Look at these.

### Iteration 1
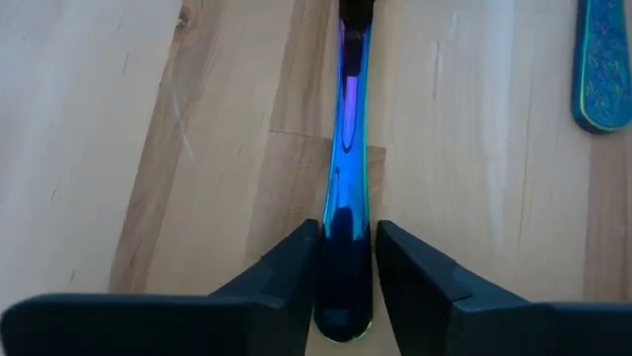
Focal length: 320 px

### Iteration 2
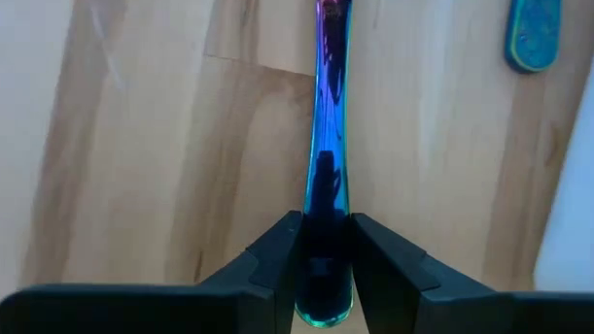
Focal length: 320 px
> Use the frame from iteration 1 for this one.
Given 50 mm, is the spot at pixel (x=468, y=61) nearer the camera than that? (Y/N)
N
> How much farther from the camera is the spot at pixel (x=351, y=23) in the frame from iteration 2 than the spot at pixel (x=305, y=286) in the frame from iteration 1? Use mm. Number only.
41
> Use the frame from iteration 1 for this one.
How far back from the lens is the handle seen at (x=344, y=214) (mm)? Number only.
101
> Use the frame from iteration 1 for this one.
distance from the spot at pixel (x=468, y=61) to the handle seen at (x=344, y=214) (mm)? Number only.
77
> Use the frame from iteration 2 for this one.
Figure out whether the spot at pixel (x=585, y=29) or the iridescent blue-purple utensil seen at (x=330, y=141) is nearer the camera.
iridescent blue-purple utensil seen at (x=330, y=141)
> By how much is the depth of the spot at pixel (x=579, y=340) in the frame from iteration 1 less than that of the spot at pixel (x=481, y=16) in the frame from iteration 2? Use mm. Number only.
85
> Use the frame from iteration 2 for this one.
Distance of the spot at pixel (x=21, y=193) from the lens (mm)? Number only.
99
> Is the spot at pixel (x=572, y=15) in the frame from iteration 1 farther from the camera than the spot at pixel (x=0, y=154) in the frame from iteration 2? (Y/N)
Y
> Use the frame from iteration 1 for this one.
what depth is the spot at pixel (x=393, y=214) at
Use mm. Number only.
111
